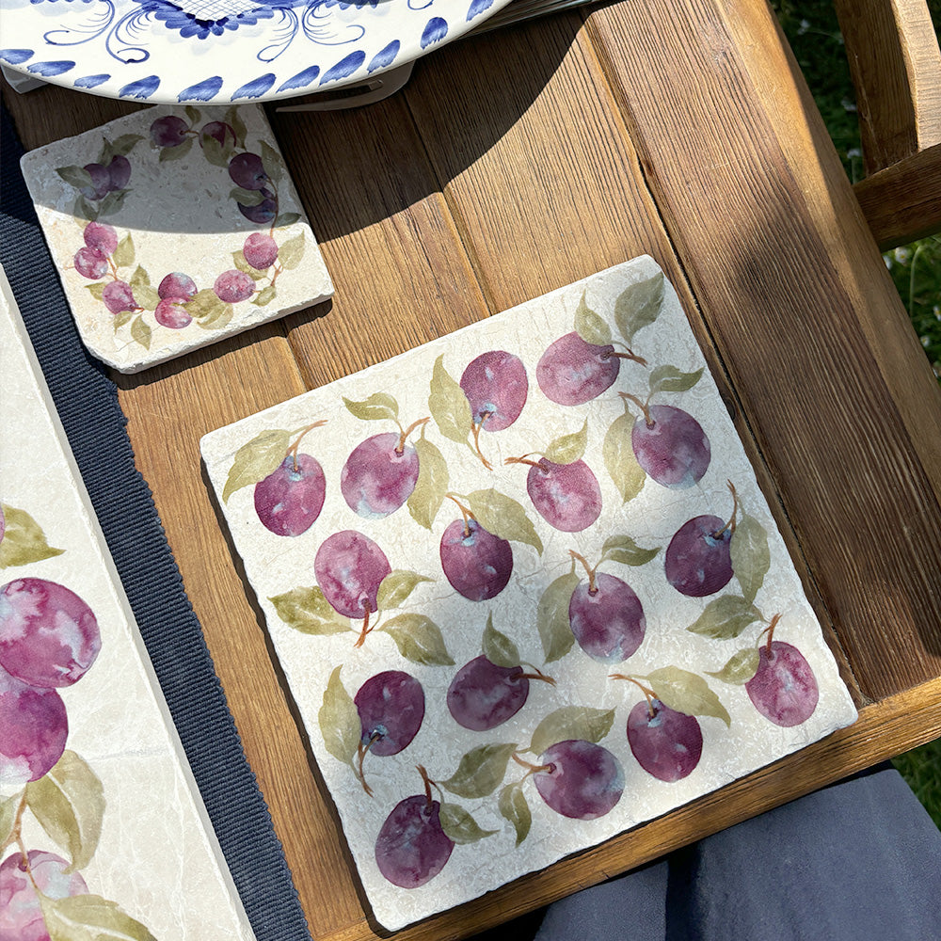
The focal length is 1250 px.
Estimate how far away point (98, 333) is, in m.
0.493
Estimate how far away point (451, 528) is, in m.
0.486
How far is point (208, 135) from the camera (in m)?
0.495
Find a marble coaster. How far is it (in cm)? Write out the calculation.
Pixel: (521, 591)
Edge pixels: (507, 313), (535, 869)
Span in the image = √((535 - 507)² + (869 - 313)²) = 557 px
Real span ≈ 21.5 cm
Distance = focal length × real span / span in the image = 1250 × 21.5 / 557 = 48.2 cm
